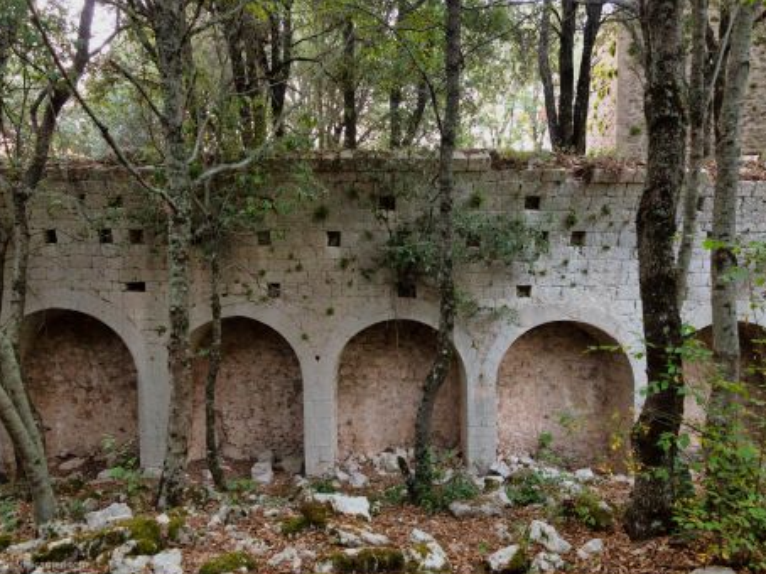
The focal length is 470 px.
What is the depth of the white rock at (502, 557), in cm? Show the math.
Edges: (487, 566), (520, 548)
Actual size ~ 33.0 cm
Size in the image = sqrt((520 - 487)**2 + (566 - 548)**2) = 38 px
Distance = focal length * actual size / size in the image = 470 * 33.0 / 38 = 408.2 cm
